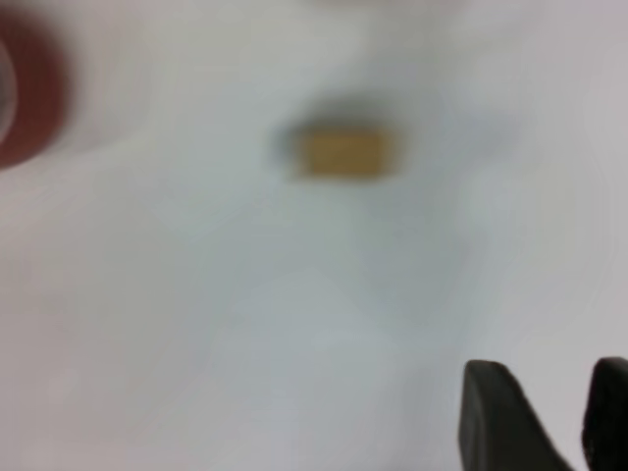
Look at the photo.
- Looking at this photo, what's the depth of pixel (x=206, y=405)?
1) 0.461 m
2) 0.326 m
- 1)
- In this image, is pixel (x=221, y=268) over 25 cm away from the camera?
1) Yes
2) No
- 1)
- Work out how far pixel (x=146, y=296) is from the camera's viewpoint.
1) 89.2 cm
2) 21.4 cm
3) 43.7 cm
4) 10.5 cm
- 3)
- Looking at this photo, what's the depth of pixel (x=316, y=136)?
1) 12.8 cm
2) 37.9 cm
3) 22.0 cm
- 2)
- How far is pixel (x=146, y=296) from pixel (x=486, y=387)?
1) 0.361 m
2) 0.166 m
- 1)
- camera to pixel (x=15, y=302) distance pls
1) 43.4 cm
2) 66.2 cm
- 1)
